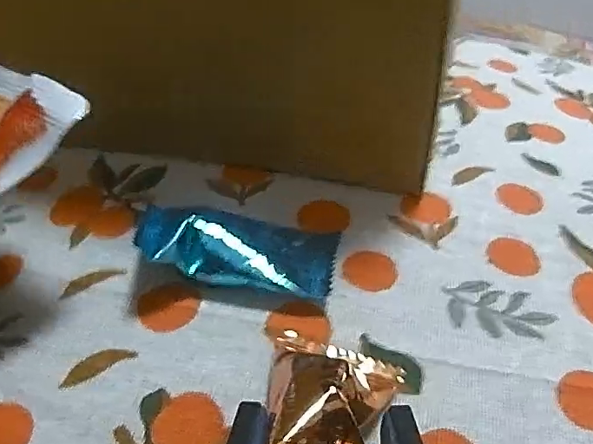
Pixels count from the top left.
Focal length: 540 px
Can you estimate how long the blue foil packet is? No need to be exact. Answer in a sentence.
It's 66 millimetres long.
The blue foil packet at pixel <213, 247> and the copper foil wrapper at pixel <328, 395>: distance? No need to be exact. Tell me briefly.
About 70 millimetres, straight-line.
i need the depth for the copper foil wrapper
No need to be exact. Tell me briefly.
115 millimetres, roughly.
